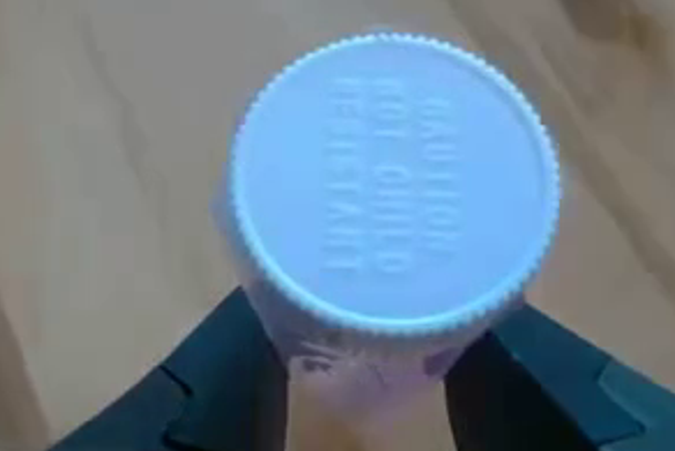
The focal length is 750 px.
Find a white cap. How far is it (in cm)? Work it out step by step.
Location: (391, 186)
Edges: (227, 183), (557, 197)
Size in pixels = sqrt((557 - 227)^2 + (197 - 183)^2) = 330 px
Actual size: about 2.7 cm
Distance from the camera = focal length * actual size / size in pixels = 750 * 2.7 / 330 = 6.1 cm
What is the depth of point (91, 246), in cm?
17.1
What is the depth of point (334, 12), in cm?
18.4
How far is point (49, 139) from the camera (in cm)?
18.2
